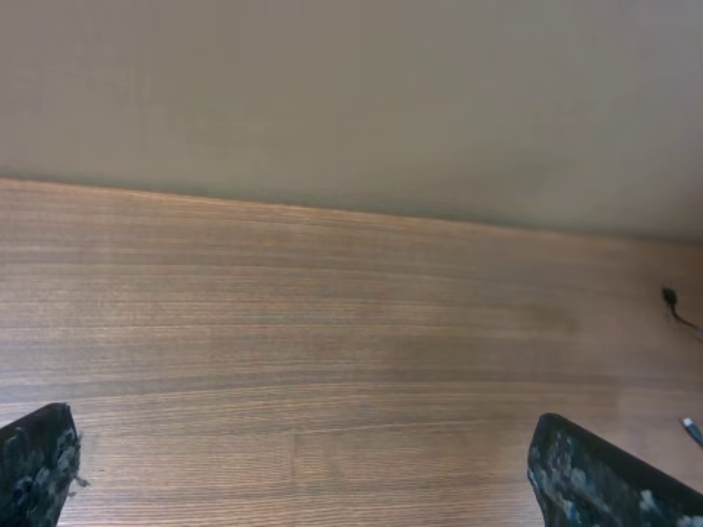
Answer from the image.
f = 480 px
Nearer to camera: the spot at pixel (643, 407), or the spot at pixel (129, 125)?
spot at pixel (129, 125)
